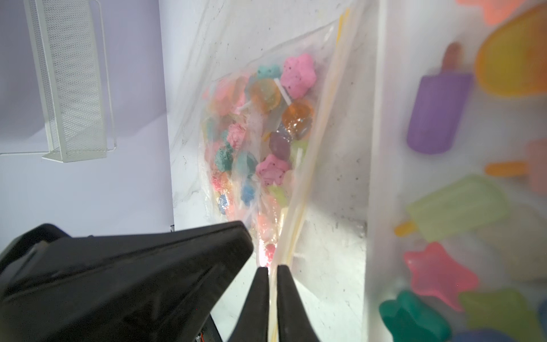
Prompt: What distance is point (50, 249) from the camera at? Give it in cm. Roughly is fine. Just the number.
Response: 8

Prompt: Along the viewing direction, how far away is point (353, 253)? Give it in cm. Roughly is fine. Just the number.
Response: 11

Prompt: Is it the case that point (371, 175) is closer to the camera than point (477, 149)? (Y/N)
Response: N.

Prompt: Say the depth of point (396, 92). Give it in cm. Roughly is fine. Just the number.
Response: 8

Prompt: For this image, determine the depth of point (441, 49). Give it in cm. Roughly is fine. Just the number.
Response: 7

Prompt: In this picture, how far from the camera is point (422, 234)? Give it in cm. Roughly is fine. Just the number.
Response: 8

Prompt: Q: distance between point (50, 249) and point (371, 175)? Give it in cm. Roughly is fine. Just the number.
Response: 14

